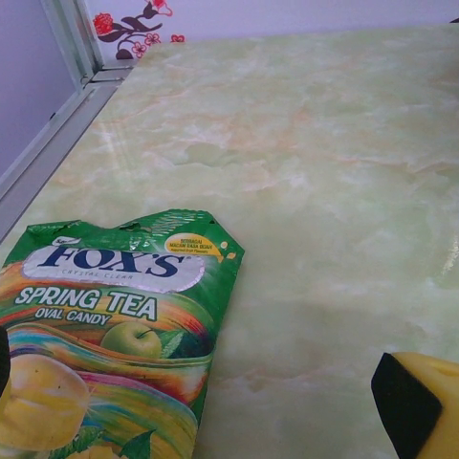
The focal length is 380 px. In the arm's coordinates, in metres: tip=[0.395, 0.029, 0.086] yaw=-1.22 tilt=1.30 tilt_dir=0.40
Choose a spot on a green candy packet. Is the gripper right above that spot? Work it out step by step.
Green candy packet: at (115, 306)
Going straight down, the gripper lands at: (222, 437)
Gap right in the image ≈ -0.042 m
Gap up in the image ≈ 0.045 m
Image right, in the arm's axes = (cos(yaw), sin(yaw)) = (cos(-1.22), sin(-1.22)) = (0.344, -0.939)
Image up, in the arm's axes = (-sin(yaw), cos(yaw)) = (0.939, 0.344)
Move = gap right × image right + gap up × image up = -0.042 × (0.344, -0.939) + 0.045 × (0.939, 0.344) = (0.028, 0.055) m
Target = tip + move = (0.395, 0.029) + (0.028, 0.055) = (0.423, 0.084) m
Distance to move = √(0.028² + 0.055²) = 0.062 m
Lined up (within 0.02 m)? 0.062 ≥ 0.02, so no
